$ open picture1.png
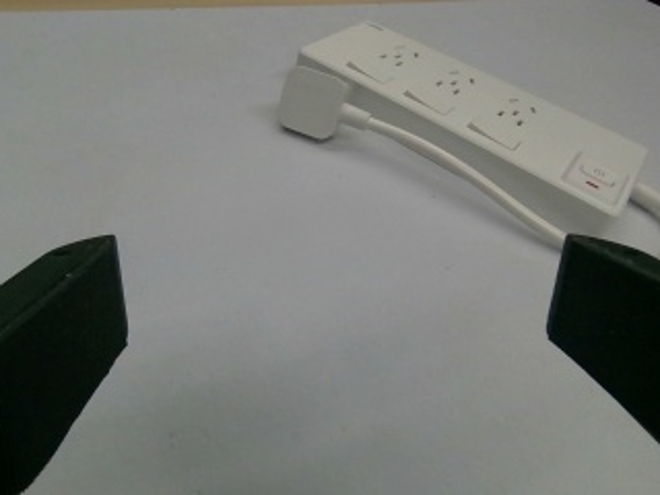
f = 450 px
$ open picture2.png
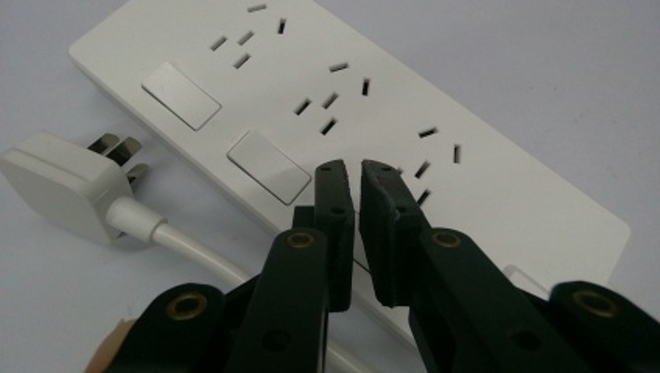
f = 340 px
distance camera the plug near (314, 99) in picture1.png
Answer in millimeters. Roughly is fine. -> 259
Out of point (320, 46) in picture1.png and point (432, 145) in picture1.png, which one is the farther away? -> point (320, 46) in picture1.png
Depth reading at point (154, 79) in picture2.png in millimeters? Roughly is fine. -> 128
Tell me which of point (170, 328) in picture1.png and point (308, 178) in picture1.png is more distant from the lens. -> point (308, 178) in picture1.png
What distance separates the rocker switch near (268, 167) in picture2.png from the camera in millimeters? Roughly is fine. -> 121
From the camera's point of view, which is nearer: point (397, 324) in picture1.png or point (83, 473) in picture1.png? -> point (83, 473) in picture1.png
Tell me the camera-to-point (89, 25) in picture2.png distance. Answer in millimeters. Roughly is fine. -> 162
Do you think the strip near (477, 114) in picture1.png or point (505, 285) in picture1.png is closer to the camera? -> point (505, 285) in picture1.png
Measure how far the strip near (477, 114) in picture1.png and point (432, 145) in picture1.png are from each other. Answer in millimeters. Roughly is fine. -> 47
